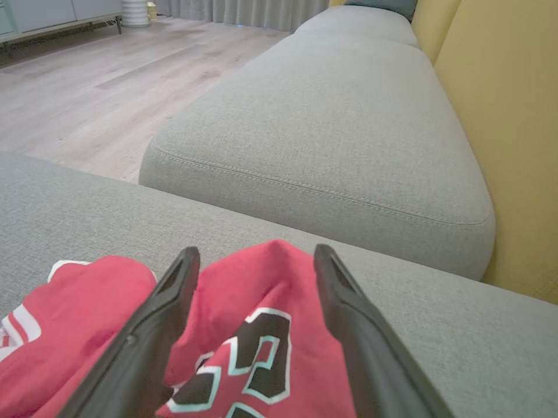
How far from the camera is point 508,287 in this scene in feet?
1.33

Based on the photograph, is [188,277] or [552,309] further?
[552,309]

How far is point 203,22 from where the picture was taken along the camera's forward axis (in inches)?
127.11

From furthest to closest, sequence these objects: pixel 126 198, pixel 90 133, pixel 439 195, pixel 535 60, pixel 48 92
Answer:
pixel 48 92 > pixel 90 133 > pixel 535 60 > pixel 439 195 > pixel 126 198

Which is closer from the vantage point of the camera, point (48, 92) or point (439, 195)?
point (439, 195)

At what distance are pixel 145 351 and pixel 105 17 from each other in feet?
10.31

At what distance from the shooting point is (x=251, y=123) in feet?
1.57

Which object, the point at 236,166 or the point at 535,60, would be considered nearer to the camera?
the point at 236,166

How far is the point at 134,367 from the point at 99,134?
132.6 cm

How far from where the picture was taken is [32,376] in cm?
10.0

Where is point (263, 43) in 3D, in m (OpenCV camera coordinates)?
(-0.141, -1.442, 2.607)

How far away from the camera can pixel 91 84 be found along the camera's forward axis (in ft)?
5.04

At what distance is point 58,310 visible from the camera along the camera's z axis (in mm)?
147

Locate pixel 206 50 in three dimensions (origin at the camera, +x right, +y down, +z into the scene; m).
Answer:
(-0.572, -1.244, 2.298)

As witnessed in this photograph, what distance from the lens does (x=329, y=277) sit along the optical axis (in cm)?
9.3

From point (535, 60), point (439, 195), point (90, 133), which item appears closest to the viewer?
point (439, 195)

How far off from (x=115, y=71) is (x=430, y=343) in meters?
2.13

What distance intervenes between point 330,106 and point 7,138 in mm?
1269

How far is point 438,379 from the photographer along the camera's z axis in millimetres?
172

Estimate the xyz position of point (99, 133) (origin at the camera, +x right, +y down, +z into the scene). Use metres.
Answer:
(-0.740, -0.314, 1.136)

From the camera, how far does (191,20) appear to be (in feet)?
10.79

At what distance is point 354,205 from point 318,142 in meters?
0.12

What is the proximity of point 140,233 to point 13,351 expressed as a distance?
14.1 centimetres
